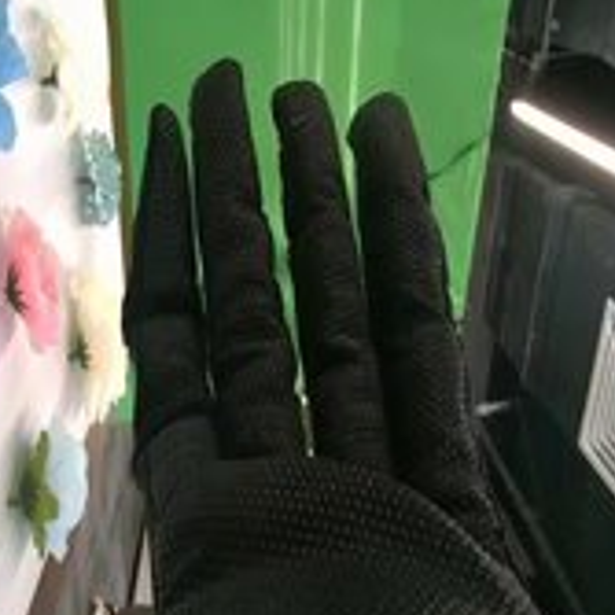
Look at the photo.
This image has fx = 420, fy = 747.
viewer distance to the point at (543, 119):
0.936 metres.
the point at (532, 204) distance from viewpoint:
0.975 metres.
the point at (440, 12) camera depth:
0.677 metres.
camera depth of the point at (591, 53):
0.846 metres.
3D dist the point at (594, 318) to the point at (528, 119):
0.288 metres.
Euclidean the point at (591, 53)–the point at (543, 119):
0.114 metres.
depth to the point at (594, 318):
0.874 metres.
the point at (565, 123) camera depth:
0.895 metres.
